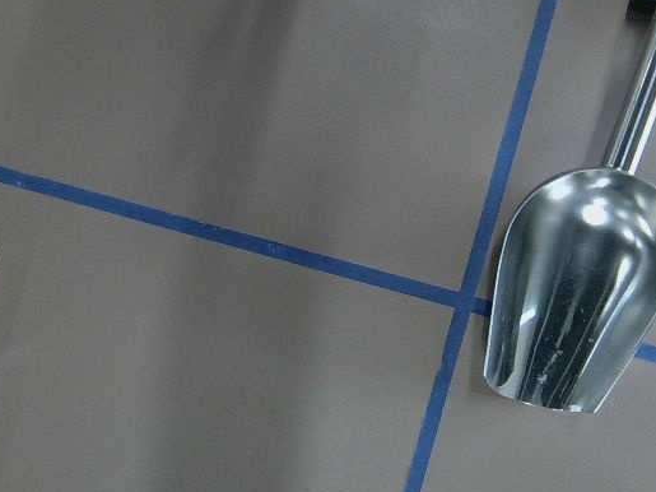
Estimate the distance that separates the surface at <568, 468> and the surface at <553, 246>. Somewhere around 143 millimeters.
Range to the surface at <594, 362>? About 332 millimeters from the camera.
What is the Euclidean distance between the surface at <271, 23> and the surface at <381, 203>? Roughly 131 millimeters in a straight line.
What is the distance between the camera and the surface at <553, 246>? Somewhere near 324 millimeters.
More than 200 millimeters between the camera and the surface at <576, 107>? (yes/no) Yes.
